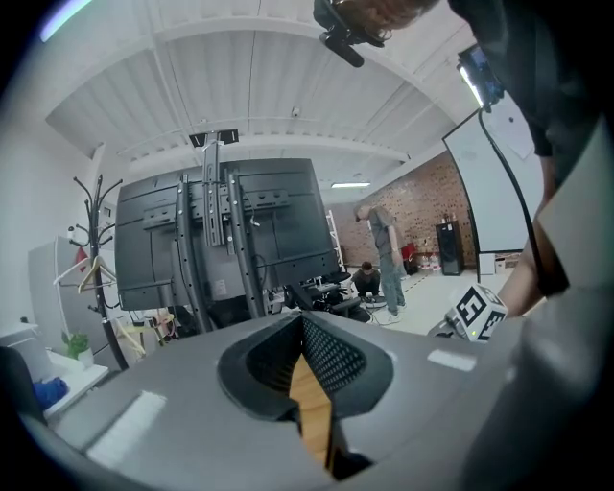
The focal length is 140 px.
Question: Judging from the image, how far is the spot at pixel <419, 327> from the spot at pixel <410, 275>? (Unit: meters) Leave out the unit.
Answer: 1.94

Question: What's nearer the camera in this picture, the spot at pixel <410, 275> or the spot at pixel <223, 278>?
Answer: spot at pixel <223, 278>

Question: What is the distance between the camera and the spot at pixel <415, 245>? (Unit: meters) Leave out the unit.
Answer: 2.83

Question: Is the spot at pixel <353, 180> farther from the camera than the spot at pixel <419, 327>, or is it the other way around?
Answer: spot at pixel <353, 180>

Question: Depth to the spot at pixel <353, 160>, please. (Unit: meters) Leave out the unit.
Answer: 2.69

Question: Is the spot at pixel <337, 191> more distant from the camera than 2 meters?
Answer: yep

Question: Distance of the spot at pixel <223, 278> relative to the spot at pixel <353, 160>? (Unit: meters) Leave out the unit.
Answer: 3.18

